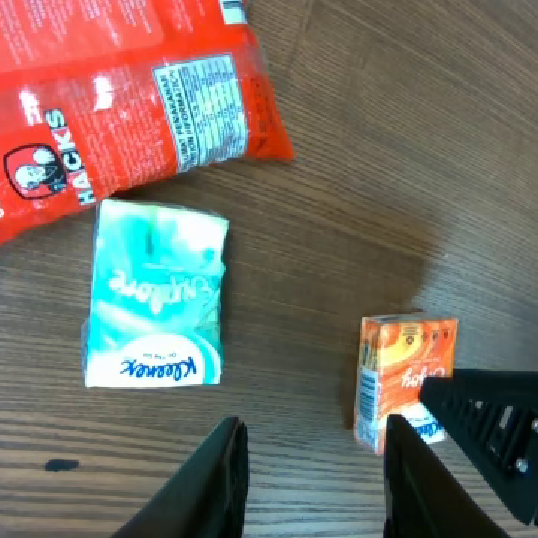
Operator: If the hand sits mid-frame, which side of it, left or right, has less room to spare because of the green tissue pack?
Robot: Left.
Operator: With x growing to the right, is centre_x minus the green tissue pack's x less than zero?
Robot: No.
